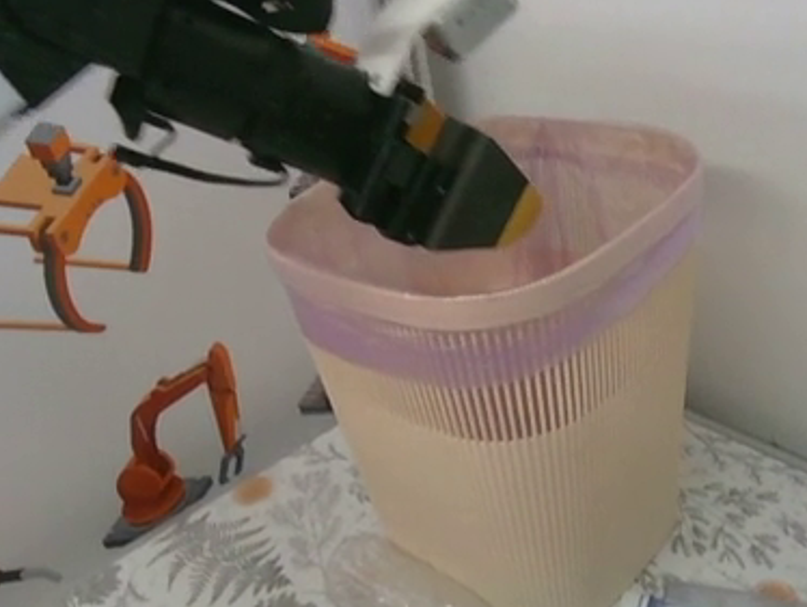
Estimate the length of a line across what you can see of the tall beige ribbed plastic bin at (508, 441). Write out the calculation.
Real size ~ 25.2 cm
Edge pixels: (349, 448), (693, 307)
Size in pixels = sqrt((693 - 349)**2 + (448 - 307)**2) = 372 px
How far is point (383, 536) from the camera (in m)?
0.692
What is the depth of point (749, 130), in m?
0.664
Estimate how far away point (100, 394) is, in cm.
79.7
